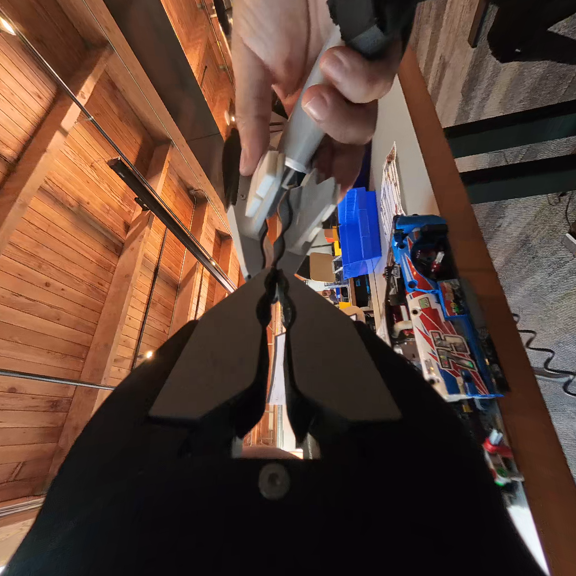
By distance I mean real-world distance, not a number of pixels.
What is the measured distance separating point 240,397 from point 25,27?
4.285 m

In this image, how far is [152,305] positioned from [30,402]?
177.3cm

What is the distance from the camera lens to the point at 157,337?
12.550 ft

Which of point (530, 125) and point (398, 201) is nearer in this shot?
point (398, 201)

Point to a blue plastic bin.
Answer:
(358, 235)

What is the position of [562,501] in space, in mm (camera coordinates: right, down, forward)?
(183, 143, 183)

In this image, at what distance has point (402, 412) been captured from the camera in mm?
66

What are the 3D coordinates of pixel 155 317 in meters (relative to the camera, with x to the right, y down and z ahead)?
(-1.955, 0.438, 3.819)

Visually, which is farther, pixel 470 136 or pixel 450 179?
pixel 470 136

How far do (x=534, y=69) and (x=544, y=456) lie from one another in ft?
4.836

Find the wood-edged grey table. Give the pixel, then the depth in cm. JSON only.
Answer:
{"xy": [403, 122], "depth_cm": 42.3}

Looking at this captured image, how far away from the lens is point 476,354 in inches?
8.49

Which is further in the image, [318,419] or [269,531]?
[318,419]

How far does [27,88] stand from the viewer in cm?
244.7

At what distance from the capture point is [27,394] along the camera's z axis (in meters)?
2.166

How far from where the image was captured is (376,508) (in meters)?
0.046

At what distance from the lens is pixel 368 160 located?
31.83 inches

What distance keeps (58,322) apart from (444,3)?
3876 millimetres

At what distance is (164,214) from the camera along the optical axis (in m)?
3.604
